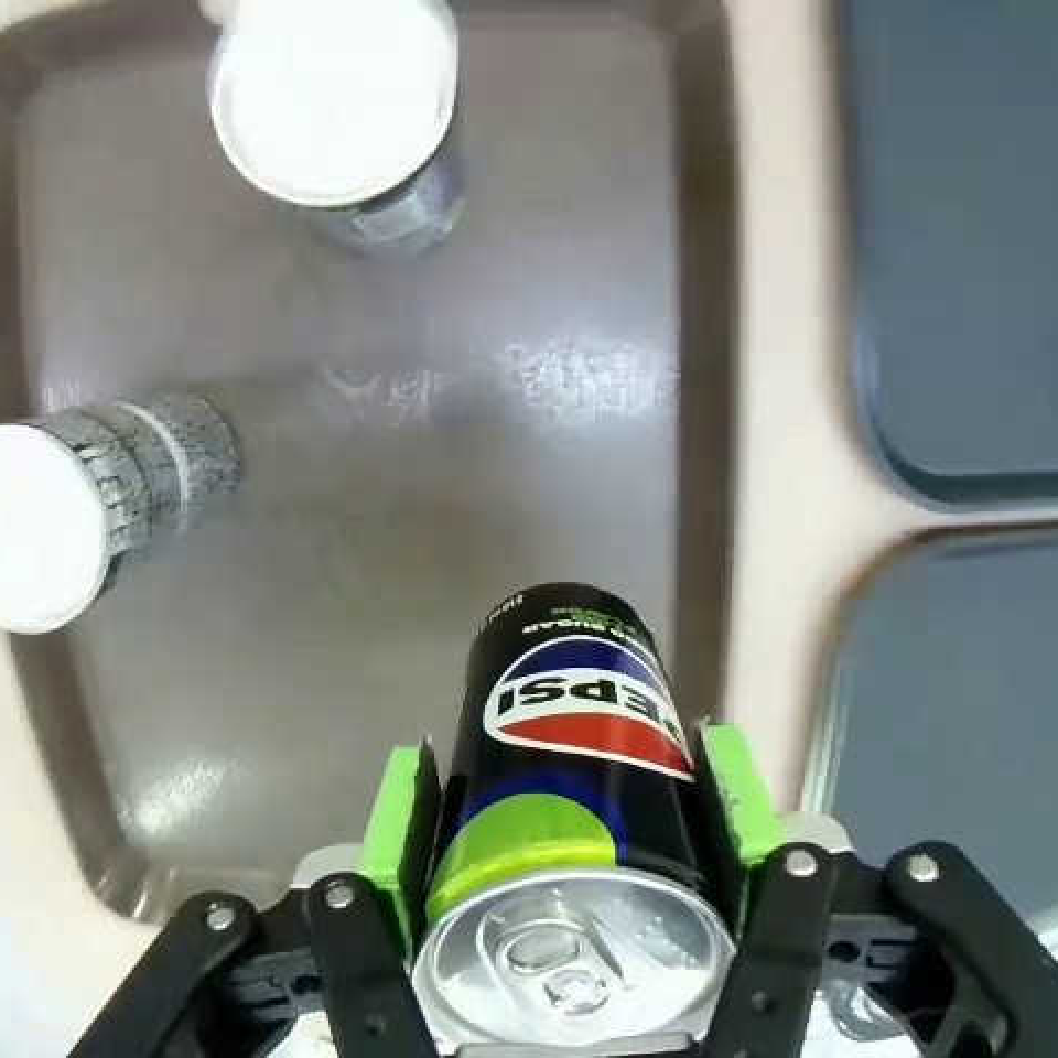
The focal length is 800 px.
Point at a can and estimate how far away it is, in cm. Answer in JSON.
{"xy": [576, 935], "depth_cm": 10.0}
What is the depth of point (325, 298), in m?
0.27
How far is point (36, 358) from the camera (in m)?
0.27
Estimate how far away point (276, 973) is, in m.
0.10
